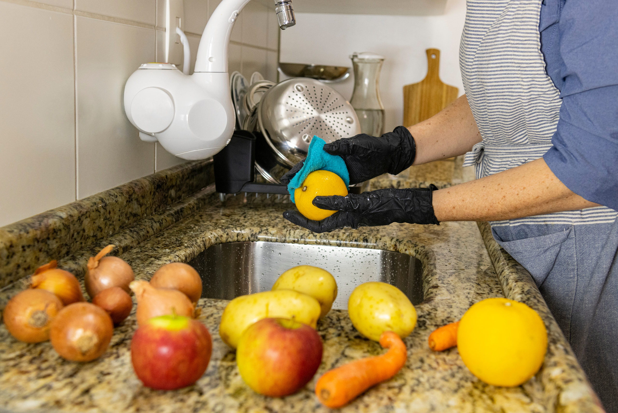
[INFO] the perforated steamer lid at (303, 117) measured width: 17.5 centimeters
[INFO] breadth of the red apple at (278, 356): 7.4 centimeters
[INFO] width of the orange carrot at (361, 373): 2.6 centimeters
